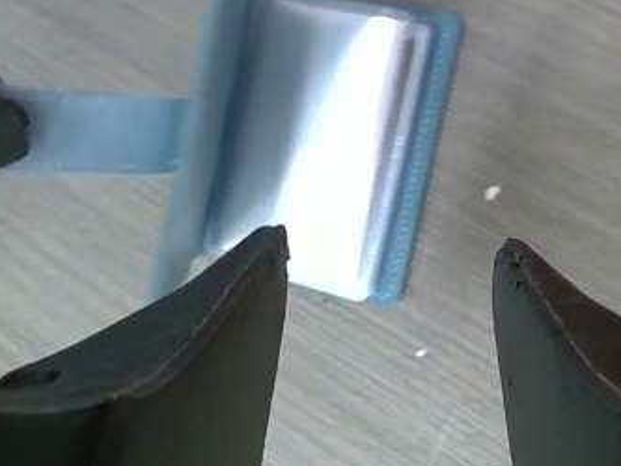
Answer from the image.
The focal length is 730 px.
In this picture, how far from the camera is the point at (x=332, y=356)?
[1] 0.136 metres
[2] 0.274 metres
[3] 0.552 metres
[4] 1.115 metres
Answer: [2]
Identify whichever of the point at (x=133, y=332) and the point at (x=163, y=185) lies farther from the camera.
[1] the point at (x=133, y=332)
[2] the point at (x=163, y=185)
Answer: [2]
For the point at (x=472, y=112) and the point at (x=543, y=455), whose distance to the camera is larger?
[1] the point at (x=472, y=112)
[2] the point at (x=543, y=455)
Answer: [1]
